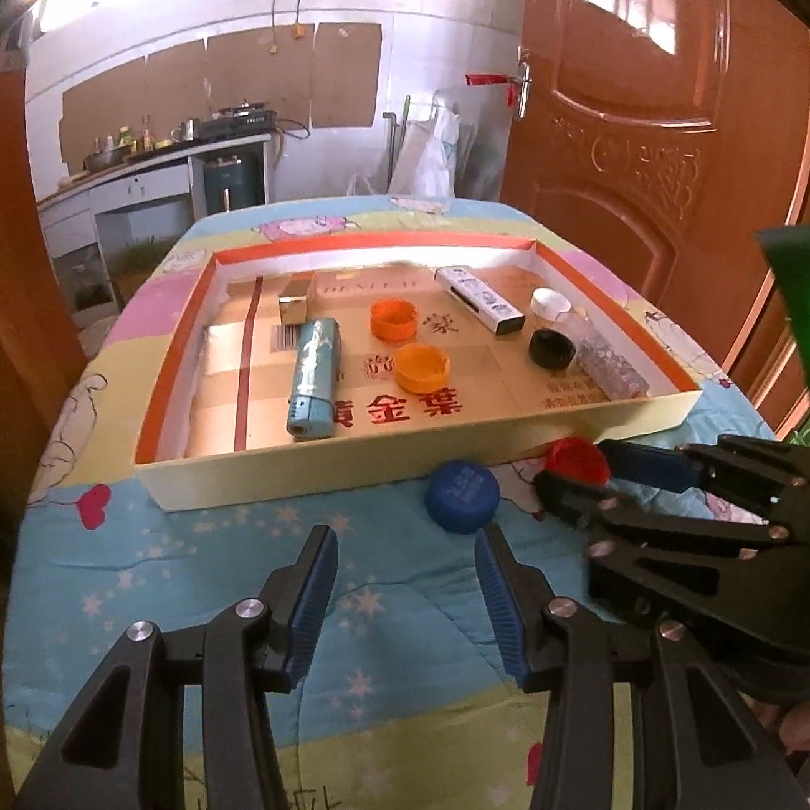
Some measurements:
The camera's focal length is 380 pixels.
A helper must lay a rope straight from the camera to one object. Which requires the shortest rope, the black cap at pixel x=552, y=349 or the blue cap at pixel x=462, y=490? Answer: the blue cap
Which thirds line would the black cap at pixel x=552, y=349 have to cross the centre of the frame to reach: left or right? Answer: left
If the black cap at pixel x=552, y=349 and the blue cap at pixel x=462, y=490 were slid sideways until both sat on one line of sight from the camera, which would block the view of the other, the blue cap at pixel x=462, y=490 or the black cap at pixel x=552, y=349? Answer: the blue cap
